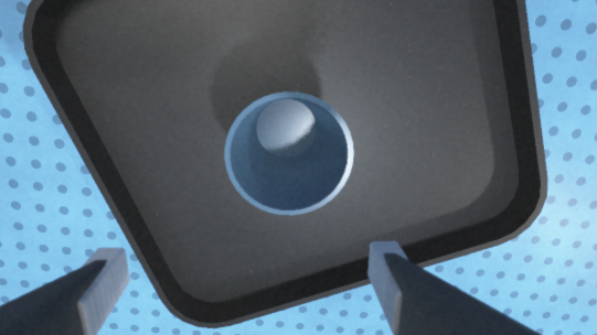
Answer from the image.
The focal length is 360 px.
The photo places the cup at (288, 153) at a depth of 27.6 centimeters.
In camera coordinates, the tray at (326, 36) has a depth of 25.4 centimeters.
Between pixel (594, 22) and pixel (583, 191), the one lying at greater depth is pixel (583, 191).
The camera sees pixel (299, 308) at a depth of 33.1 centimeters.
The estimated depth of pixel (167, 148) from the camera is 27.3 centimeters.
The photo places pixel (296, 14) at a depth of 24.8 centimeters.
Judging by eye, pixel (548, 80) is 27.6 centimeters from the camera.
